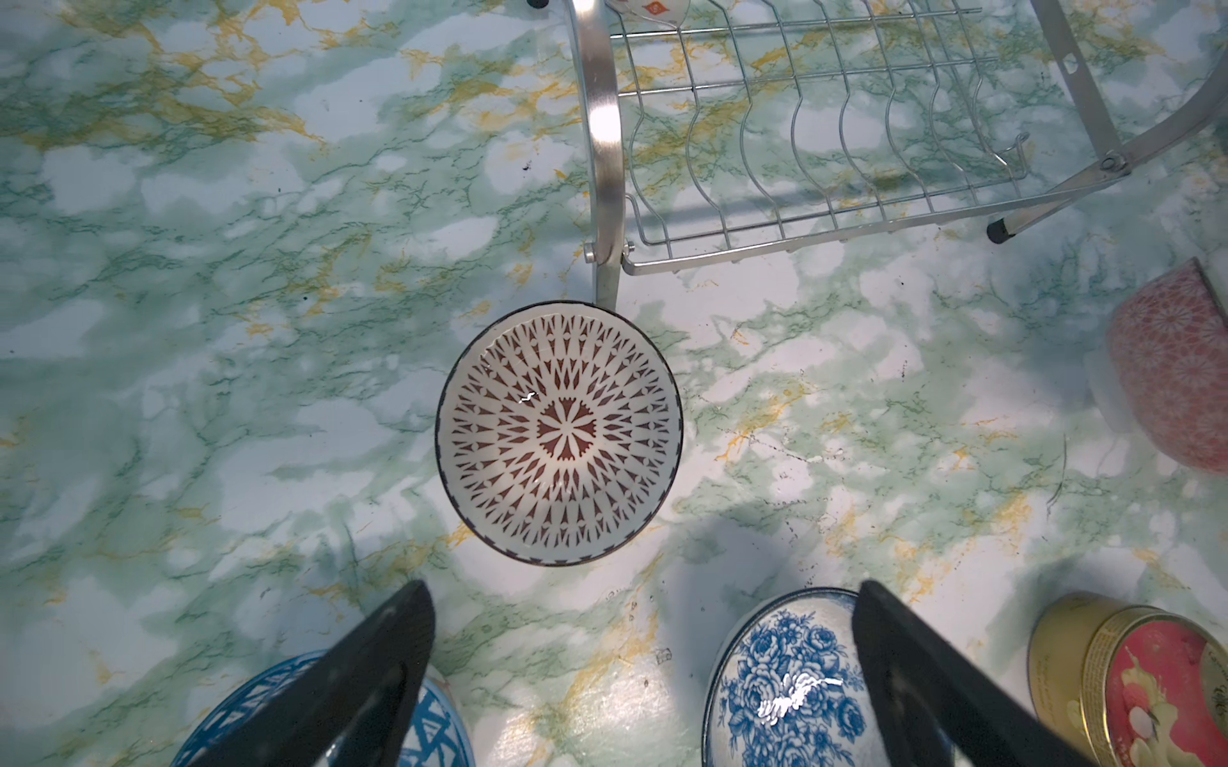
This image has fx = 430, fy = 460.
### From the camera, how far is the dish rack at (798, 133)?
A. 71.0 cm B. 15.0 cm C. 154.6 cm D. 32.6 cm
D

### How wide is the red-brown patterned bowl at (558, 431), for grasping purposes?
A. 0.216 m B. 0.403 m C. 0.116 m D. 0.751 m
C

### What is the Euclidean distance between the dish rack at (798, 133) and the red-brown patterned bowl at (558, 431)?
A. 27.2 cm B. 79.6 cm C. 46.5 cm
A

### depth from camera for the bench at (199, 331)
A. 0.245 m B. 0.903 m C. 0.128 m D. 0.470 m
A

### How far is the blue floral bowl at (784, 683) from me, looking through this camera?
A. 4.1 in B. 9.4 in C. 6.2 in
B

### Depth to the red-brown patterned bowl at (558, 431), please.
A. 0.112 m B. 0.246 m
B

